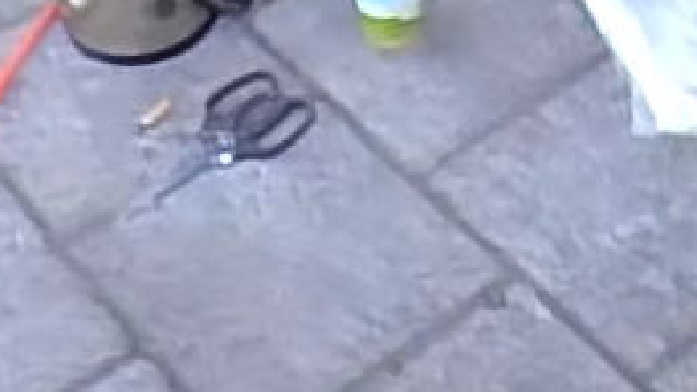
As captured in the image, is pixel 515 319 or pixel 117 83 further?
pixel 117 83

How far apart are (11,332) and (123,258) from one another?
0.099 meters

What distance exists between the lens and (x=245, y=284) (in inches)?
45.42

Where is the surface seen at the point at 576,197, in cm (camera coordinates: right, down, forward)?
(17.7, 0.1, 118.3)

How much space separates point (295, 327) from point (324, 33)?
300 millimetres

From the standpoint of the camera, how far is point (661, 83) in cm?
121.4

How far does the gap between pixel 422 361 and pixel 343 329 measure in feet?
0.208

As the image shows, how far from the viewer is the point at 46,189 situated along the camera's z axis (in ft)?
4.013

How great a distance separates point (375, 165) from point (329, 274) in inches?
4.35

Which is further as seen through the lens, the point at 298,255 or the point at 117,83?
the point at 117,83

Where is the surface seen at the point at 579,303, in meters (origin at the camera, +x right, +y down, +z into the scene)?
(0.169, 0.079, 1.124)

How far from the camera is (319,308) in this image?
3.721 ft

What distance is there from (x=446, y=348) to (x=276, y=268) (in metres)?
0.146

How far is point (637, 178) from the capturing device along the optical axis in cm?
118.6

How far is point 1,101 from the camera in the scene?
128.4 cm

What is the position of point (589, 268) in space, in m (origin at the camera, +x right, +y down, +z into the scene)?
(0.180, 0.054, 1.142)

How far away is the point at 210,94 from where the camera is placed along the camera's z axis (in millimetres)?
1275

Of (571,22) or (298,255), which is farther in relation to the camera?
(571,22)

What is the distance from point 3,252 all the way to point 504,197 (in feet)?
1.276

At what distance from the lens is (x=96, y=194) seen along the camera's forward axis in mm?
1214

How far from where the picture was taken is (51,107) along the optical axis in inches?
50.12
